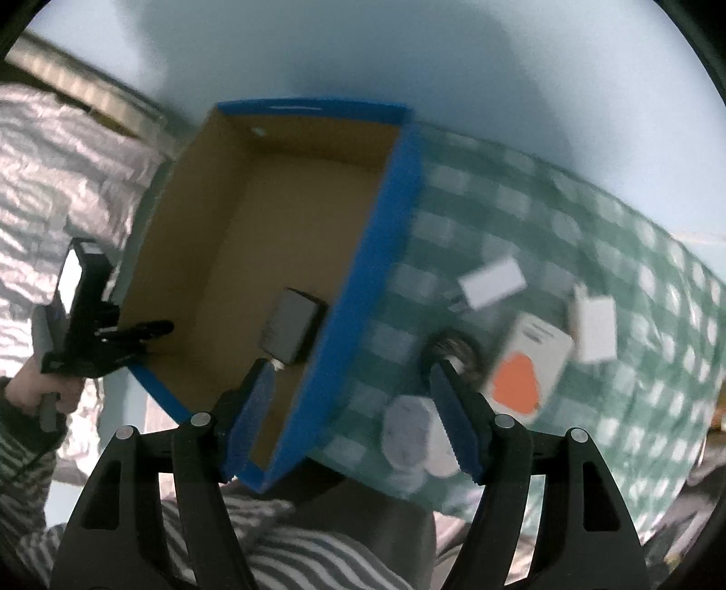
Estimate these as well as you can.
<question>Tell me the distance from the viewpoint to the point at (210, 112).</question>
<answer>0.232 m.</answer>
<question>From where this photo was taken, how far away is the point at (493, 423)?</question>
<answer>0.070 m.</answer>
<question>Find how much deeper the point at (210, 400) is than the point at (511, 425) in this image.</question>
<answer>0.181 m.</answer>
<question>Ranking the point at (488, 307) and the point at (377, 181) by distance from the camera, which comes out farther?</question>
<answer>The point at (377, 181).</answer>
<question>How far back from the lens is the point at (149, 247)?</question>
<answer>0.236 m.</answer>
